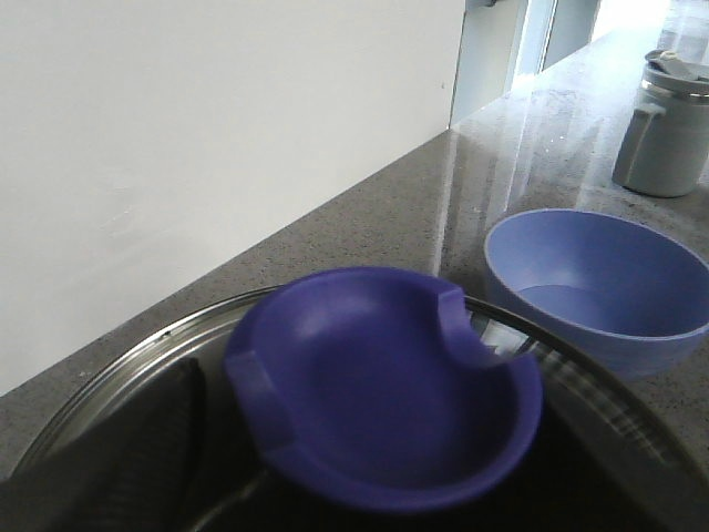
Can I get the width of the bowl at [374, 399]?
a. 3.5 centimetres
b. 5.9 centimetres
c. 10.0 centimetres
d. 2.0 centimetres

b. 5.9 centimetres

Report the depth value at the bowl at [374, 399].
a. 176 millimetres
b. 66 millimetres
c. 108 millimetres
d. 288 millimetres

c. 108 millimetres

